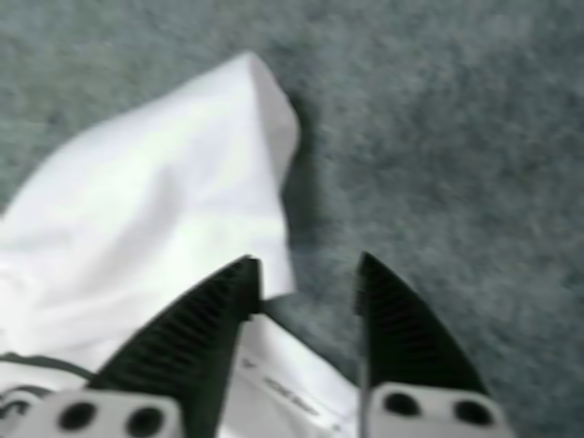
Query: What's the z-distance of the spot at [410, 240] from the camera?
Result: Roughly 15.9 cm
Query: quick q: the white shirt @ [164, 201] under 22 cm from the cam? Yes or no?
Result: Yes
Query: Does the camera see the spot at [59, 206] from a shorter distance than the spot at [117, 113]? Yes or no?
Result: Yes
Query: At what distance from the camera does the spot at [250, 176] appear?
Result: Roughly 13.9 cm
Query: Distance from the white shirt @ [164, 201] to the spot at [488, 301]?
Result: Roughly 12.5 cm
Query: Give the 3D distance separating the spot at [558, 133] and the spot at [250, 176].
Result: Roughly 10.7 cm
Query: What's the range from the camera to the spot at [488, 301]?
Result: Roughly 15.8 cm
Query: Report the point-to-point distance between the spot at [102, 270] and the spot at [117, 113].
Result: Roughly 6.8 cm
